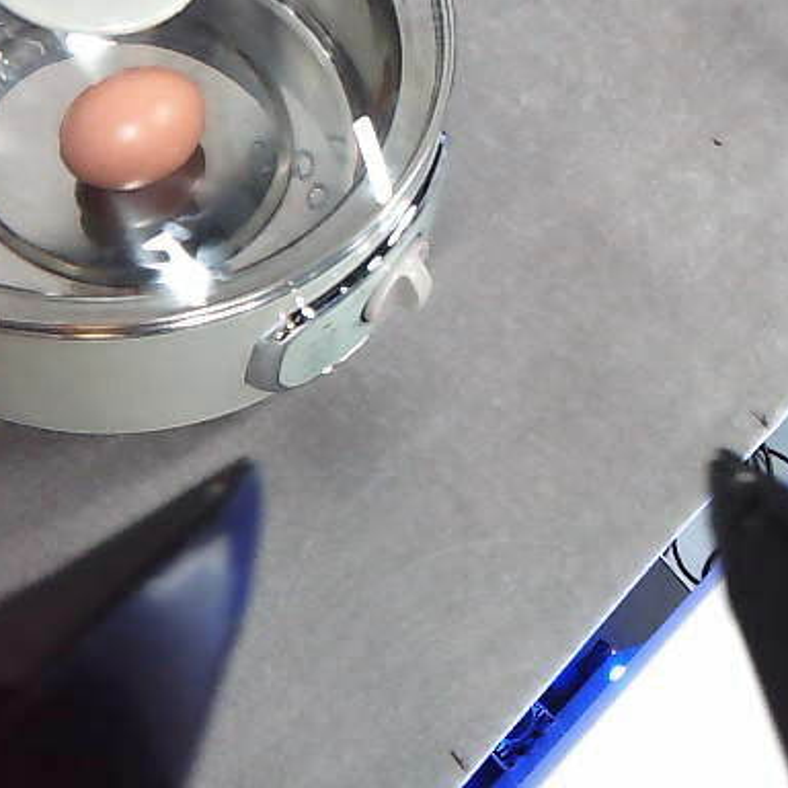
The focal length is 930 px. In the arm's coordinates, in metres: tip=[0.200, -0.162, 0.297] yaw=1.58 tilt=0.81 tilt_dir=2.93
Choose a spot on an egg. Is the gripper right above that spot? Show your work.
Egg: at (130, 130)
Where the gripper would land: (333, 638)
Offset right in the picture ≈ -0.093 m
Offset up in the picture ≈ 0.171 m
Picture right, in the arm's axes = (cos(yaw), sin(yaw)) = (cos(1.58), sin(1.58)) = (-0.009, 1.000)
Picture up, in the arm's axes = (-sin(yaw), cos(yaw)) = (-1.000, -0.009)
Move = offset right × picture right + offset up × picture up = -0.093 × (-0.009, 1.000) + 0.171 × (-1.000, -0.009) = (-0.170, -0.095) m
Target = tip + move = (0.200, -0.162) + (-0.170, -0.095) = (0.030, -0.257) m
Distance to move = √((-0.170)² + (-0.095)²) = 0.195 m
Lined up (within 0.02 m)? 0.195 ≥ 0.02, so no
